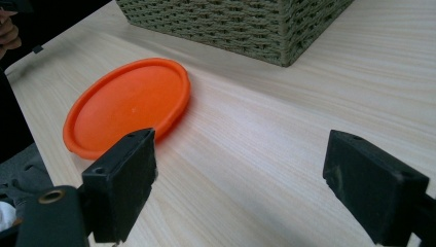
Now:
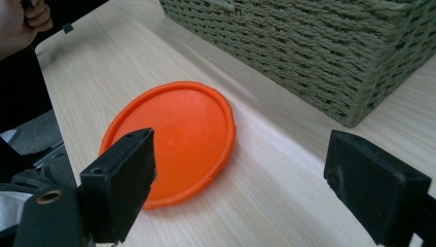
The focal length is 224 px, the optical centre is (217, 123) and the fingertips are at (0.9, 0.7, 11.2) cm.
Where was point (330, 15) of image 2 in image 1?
out of view
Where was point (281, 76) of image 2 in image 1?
[226, 40]
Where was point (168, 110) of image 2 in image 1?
[129, 86]
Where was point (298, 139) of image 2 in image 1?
[245, 84]
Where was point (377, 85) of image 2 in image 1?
[298, 23]
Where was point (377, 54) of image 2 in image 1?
out of view
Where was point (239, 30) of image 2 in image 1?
[186, 8]
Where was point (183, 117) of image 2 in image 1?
[144, 89]
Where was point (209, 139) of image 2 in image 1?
[167, 99]
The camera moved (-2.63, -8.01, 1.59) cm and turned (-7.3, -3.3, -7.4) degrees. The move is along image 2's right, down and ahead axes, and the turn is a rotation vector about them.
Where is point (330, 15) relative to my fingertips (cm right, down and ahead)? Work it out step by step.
In image 1: out of view, so can't triangulate
Depth by eye ≈ 14.8 cm
Right of the camera = (x - centre x) × depth / focal length = (330 - 217) × 14.8 / 224 = 7.5 cm
Down from the camera = (y - centre y) × depth / focal length = (15 - 123) × 14.8 / 224 = -7.1 cm
Offset = (right, down, depth) - fingertips = (7.5, -7.1, 14.8) - (0.9, 0.7, 11.2) = (6.6, -7.8, 3.6) cm
Between the fingers? no
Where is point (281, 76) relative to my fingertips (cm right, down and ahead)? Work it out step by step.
In image 1: (226, 40)
Lens distortion: small
Without the rotation = (226, 40) rotated by (7.3, 3.3, 7.4) degrees = (253, 8)
Shift in y = 8 - 76 = -68 px
Pixels from centre = 8 - 123 = -115 px
Depth = (focal length × move down - pixels from centre × move ahead) / shift = (224 × (-8.01) - (-115) × 1.59) / (-68) = (-1794.24 - (-182.85)) / (-68) = -1611.39 / (-68) = 23.7 cm
Right of the camera = (x - centre x) × depth / focal length = (281 - 217) × 23.7 / 224 = 6.8 cm
Down from the camera = (y - centre y) × depth / focal length = (76 - 123) × 23.7 / 224 = -5.0 cm
Offset = (right, down, depth) - fingertips = (6.8, -5.0, 23.7) - (0.9, 0.7, 11.2) = (5.9, -5.7, 12.5) cm
Between the fingers? no
